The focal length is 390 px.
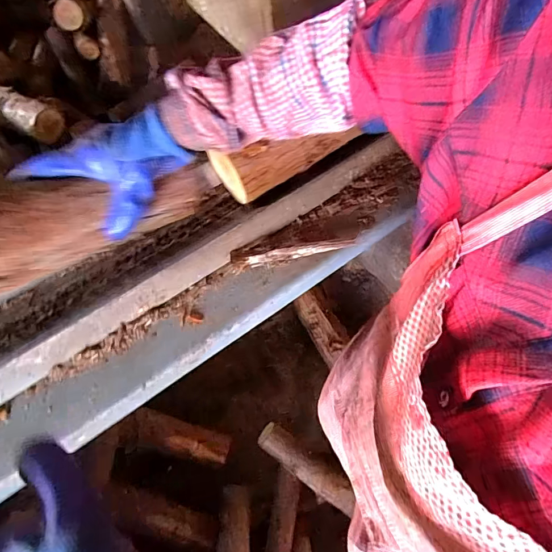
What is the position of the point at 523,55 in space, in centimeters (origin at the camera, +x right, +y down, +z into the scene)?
(13.0, -11.5, 19.4)

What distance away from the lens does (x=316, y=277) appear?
1.803 feet

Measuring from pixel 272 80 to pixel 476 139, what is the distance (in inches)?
8.31

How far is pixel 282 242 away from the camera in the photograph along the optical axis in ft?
1.84

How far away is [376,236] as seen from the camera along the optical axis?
57.4 centimetres

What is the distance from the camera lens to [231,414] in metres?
1.29

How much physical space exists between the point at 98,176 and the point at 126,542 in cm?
98.3

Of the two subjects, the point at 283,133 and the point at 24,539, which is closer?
the point at 24,539

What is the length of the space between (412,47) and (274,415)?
47.65 inches

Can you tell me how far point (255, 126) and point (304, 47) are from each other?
0.09m

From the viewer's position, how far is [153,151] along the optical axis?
390mm

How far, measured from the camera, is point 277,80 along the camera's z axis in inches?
14.30

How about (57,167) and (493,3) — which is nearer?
(493,3)

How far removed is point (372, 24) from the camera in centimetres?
30.6

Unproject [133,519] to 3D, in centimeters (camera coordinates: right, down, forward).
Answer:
(-36.2, 61.9, 105.6)

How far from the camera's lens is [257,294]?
0.53m

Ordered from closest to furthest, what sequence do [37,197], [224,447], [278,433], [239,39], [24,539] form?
[24,539] → [37,197] → [239,39] → [278,433] → [224,447]

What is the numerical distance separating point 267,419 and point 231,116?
1.11 meters

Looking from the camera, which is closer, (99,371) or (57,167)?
(57,167)

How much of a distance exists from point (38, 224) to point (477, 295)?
0.38 m

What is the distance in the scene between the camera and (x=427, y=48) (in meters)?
0.26

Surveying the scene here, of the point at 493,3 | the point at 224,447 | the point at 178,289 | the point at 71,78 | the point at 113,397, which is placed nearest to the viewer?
the point at 493,3

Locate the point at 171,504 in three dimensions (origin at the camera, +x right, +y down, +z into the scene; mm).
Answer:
(-280, 611, 1106)
